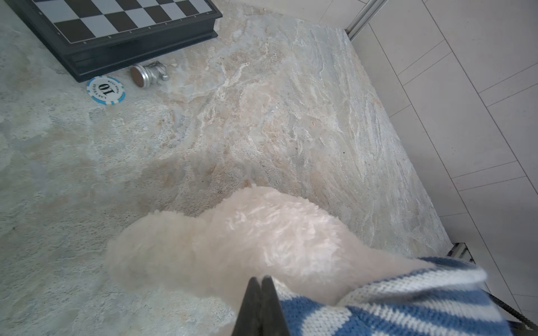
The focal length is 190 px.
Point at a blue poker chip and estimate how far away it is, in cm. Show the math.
Pixel: (105, 89)
Edge pixels: (104, 104), (107, 76)
Span in pixels = √((107 - 104)² + (104 - 76)²) = 28 px
True span ≈ 3.9 cm
Distance = focal length × true span / span in pixels = 190 × 3.9 / 28 = 26.5 cm
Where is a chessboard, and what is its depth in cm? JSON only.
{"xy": [122, 26], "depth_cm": 25.0}
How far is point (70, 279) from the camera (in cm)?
18.5
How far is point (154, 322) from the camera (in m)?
0.20
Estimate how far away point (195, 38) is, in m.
0.34
